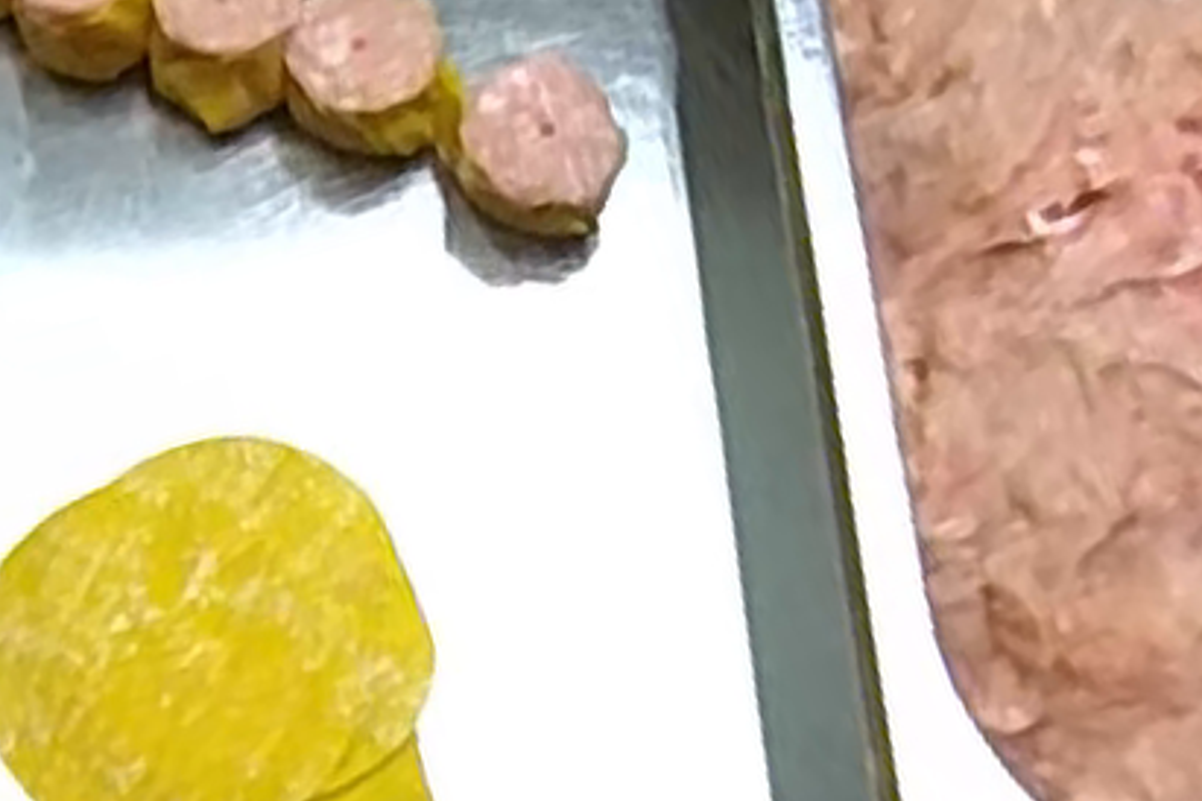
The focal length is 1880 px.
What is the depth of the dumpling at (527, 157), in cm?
44.1
